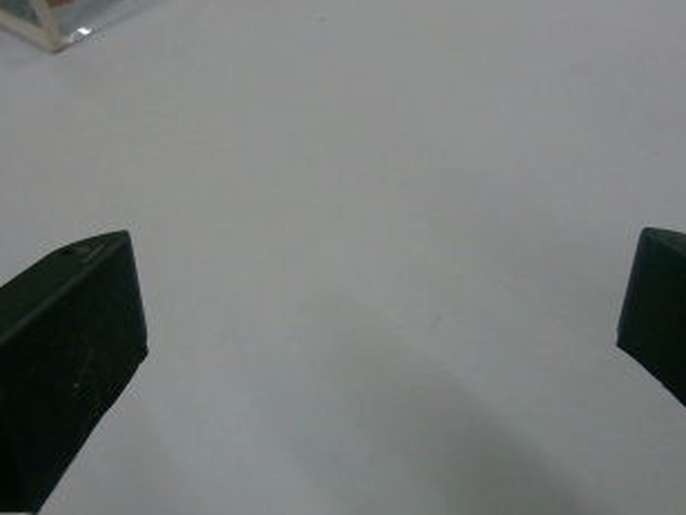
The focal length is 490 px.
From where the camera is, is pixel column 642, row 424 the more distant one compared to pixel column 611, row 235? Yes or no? no
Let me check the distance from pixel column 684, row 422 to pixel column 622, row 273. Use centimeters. 5.0 centimeters
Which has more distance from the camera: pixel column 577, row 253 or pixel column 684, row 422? pixel column 577, row 253
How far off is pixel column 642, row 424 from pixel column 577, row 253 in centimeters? 6.1 centimeters
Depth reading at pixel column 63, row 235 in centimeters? 22.1 centimeters
